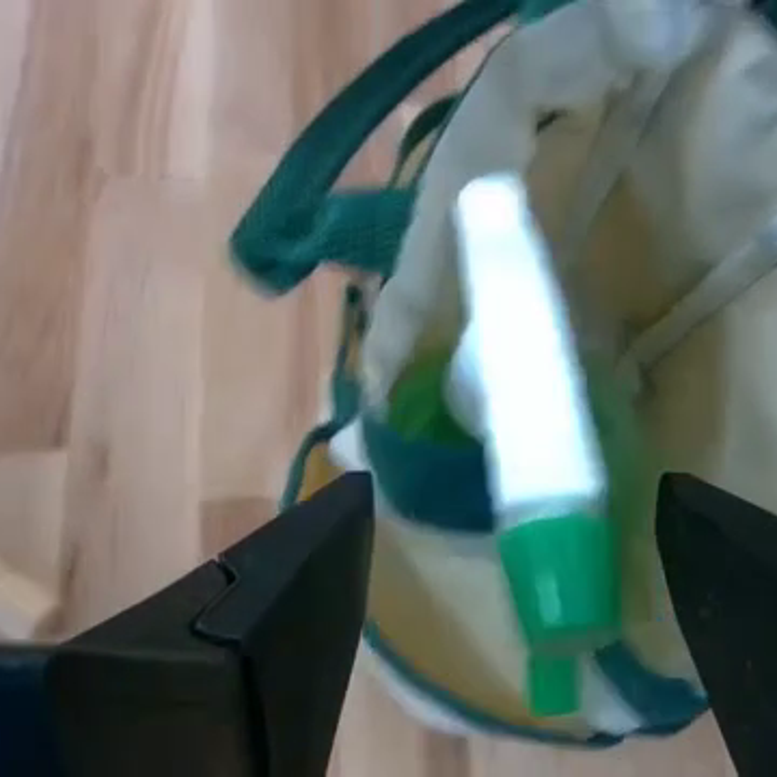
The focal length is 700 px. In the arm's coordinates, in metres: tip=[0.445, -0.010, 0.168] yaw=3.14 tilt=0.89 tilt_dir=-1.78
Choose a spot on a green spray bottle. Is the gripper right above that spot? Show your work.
Green spray bottle: at (519, 467)
Where the gripper would land: (518, 517)
Gap right in the picture: about -0.004 m
Gap up in the picture: about 0.002 m
Picture right, in the arm's axes = (cos(yaw), sin(yaw)) = (cos(3.14), sin(3.14)) = (-1.000, 0.002)
Picture up, in the arm's axes = (-sin(yaw), cos(yaw)) = (-0.002, -1.000)
Move = gap right * picture right + gap up * picture up = -0.004 * (-1.000, 0.002) + 0.002 * (-0.002, -1.000) = (0.004, -0.002) m
New position = tip + move = (0.445, -0.010) + (0.004, -0.002) = (0.449, -0.012) m
Distance to move = sqrt(0.004^2 + (-0.002)^2) = 0.004 m
Lined up (within 0.02 m)? 0.004 < 0.02, so yes
